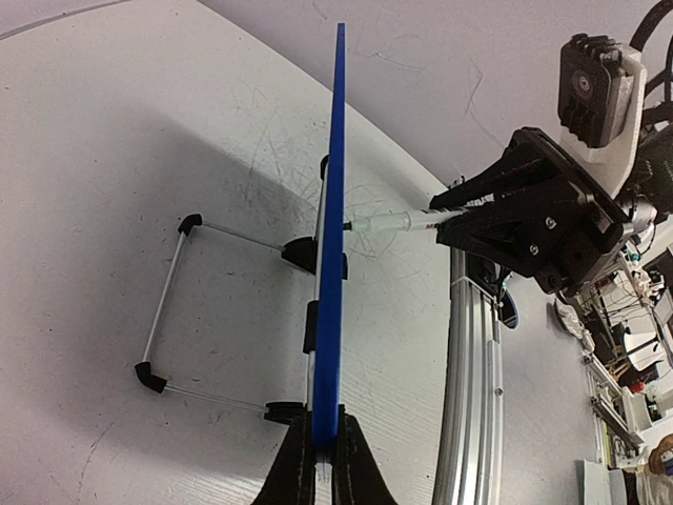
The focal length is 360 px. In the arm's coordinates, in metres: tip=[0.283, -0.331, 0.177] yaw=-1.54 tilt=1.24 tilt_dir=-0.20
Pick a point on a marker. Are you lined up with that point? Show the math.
Marker: pixel (414, 220)
Spot straight below the gripper: (190, 464)
Error right in the image ~ 0.045 m
Error up in the image ~ 0.102 m
Image right, in the arm's axes = (cos(yaw), sin(yaw)) = (cos(-1.54), sin(-1.54)) = (0.031, -1.000)
Image up, in the arm's axes = (-sin(yaw), cos(yaw)) = (1.000, 0.031)
Move = error right * image right + error up * image up = 0.045 * (0.031, -1.000) + 0.102 * (1.000, 0.031) = (0.103, -0.042) m
Target = tip + move = (0.283, -0.331) + (0.103, -0.042) = (0.386, -0.373) m
Length of the move = sqrt(0.103**2 + (-0.042)**2) = 0.111 m
Lined up (within 0.02 m)? 0.111 >= 0.02, so no
